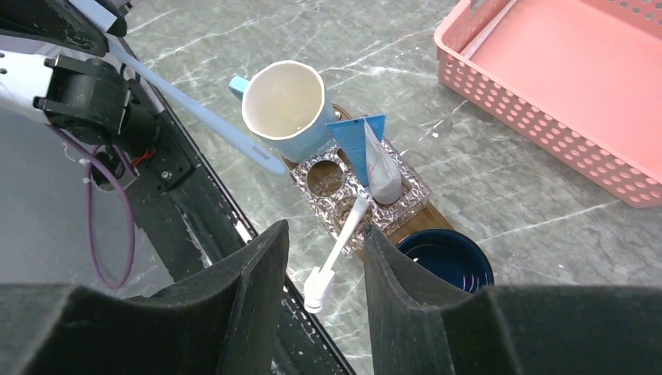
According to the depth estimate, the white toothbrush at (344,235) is 30 cm from the camera.
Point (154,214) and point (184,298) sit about 47 cm from each other.
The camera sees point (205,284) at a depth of 8 cm.
